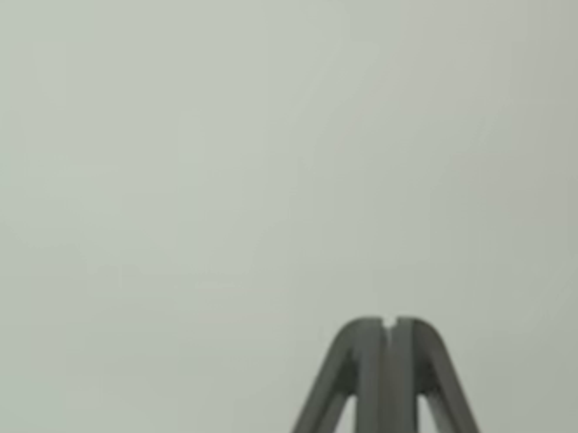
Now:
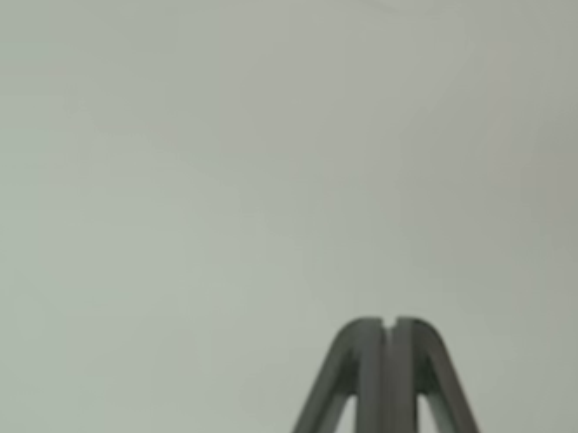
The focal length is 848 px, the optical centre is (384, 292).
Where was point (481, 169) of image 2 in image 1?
[407, 173]
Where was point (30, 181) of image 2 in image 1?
out of view
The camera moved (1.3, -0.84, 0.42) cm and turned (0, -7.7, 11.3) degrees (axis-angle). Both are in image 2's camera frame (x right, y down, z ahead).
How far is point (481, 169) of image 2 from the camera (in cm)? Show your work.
Same point in image 1: (407, 173)
Lens distortion: small
With the camera's turn undone = (407, 173) rotated by (0, 7.7, -11.3) degrees = (497, 158)
Parallax in x = 497 − 481 = 16 px
Pixels from centre = 497 − 384 = 113 px
Depth = (focal length × move right − pixels from centre × move ahead) / parallax = (848 × 1.3 − 113 × 0.42) / 16 = (1102.4 − 47.46) / 16 = 1054.94 / 16 = 65.9 cm
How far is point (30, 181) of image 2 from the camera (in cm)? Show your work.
Same point in image 1: out of view, so can't triangulate
Depth ≈ 64.7 cm
